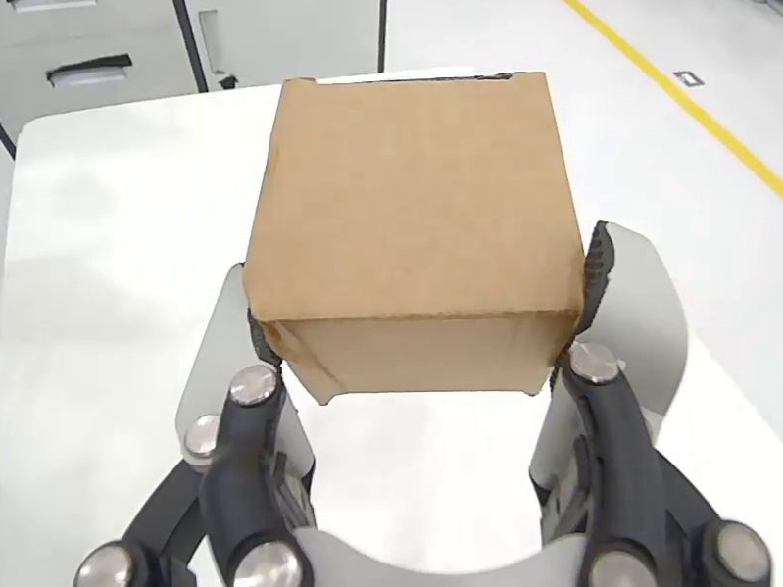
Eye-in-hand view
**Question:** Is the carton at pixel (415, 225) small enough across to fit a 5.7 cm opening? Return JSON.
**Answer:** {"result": false}

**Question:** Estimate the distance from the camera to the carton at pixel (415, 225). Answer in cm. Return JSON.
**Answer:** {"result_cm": 10.5}

